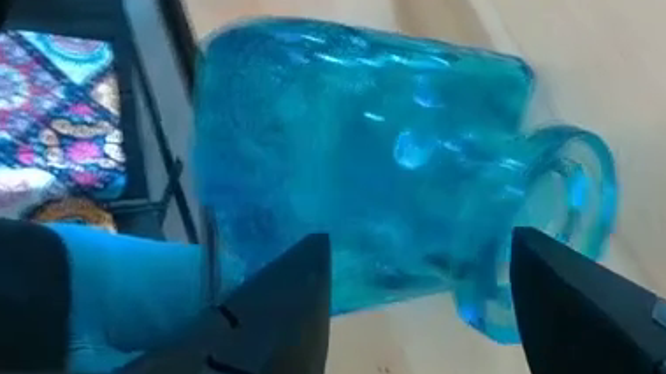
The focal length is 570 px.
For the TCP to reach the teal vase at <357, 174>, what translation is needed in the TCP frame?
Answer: left: 0.5 inches; up: 0.2 inches; forward: 1.2 inches
